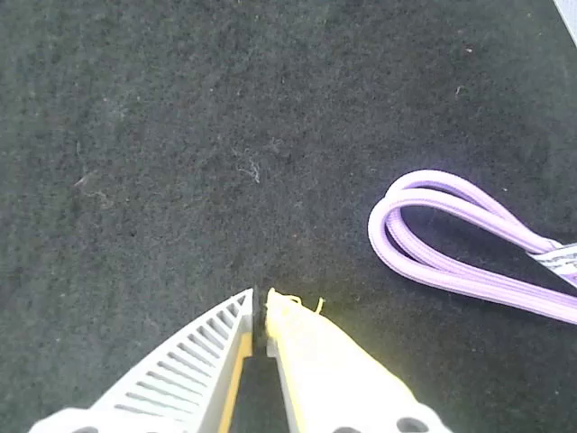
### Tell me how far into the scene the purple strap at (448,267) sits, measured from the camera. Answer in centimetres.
14.0 centimetres

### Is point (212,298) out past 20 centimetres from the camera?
no

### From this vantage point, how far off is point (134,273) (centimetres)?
14.3 centimetres

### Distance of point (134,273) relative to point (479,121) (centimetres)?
13.6 centimetres

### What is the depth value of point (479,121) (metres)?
0.152 metres

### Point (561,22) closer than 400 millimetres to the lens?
yes

